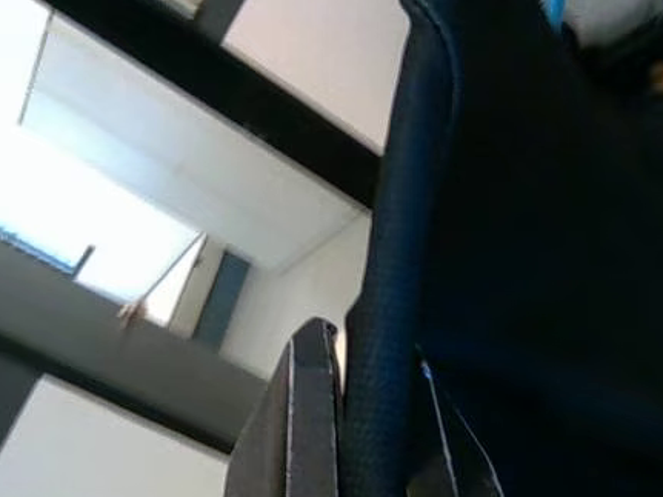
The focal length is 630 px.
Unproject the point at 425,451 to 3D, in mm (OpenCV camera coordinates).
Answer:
(11, 24, 75)

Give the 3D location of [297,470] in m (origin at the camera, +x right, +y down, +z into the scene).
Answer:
(-0.004, 0.025, 0.069)

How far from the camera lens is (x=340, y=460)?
7.2cm

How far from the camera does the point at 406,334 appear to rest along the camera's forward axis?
0.08m

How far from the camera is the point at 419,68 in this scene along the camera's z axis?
97mm

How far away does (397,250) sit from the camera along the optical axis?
0.08 meters

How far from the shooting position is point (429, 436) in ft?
0.25

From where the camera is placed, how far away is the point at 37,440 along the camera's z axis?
0.87 meters

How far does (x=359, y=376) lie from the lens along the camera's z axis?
0.250 feet

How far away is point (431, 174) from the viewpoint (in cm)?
8.7

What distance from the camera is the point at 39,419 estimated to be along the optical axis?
0.88 m
